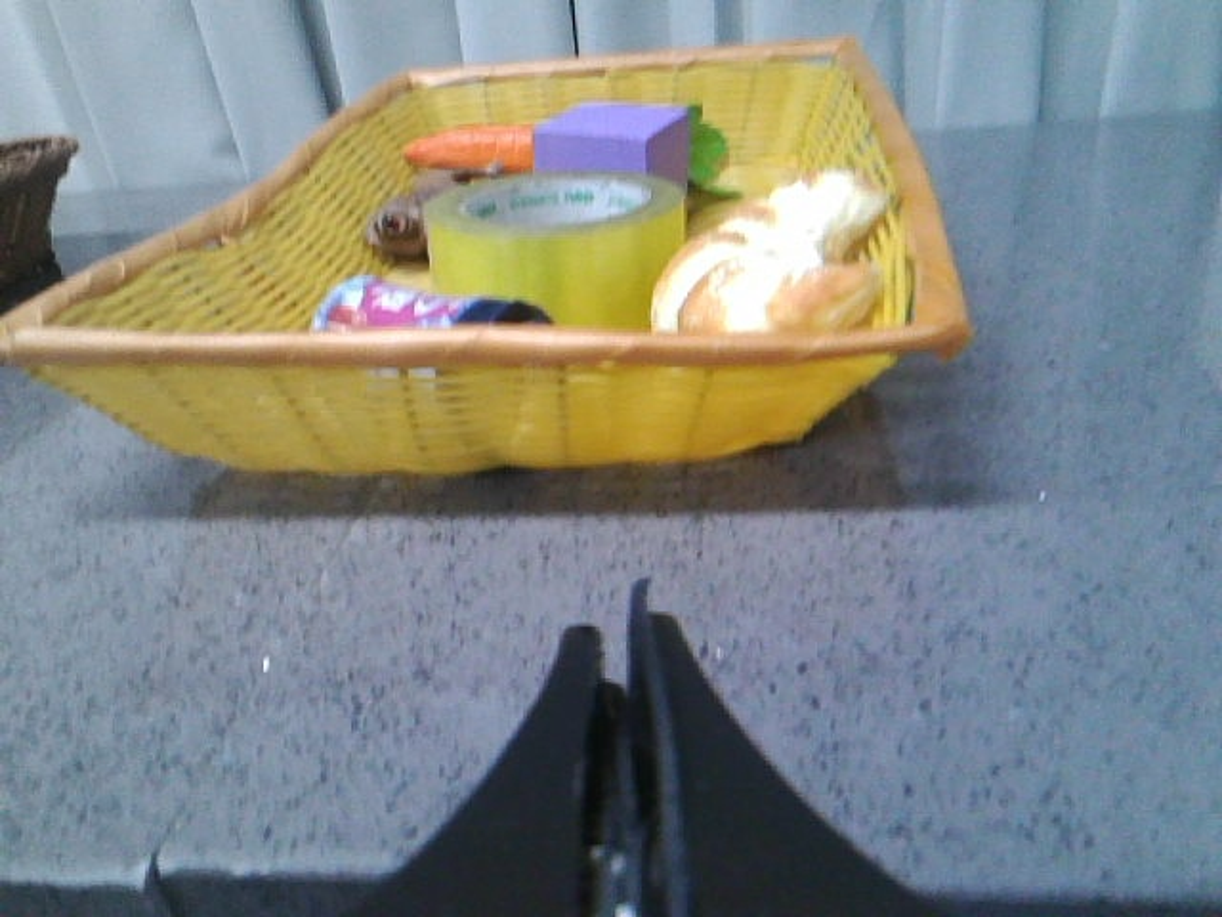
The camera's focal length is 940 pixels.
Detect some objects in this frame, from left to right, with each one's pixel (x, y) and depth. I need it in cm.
- yellow basket: [191, 337], 26.6 cm
- purple can: [361, 302], 32.0 cm
- orange carrot: [474, 146], 54.4 cm
- purple block: [587, 136], 44.3 cm
- yellow tape roll: [592, 249], 36.0 cm
- bread roll: [774, 262], 29.8 cm

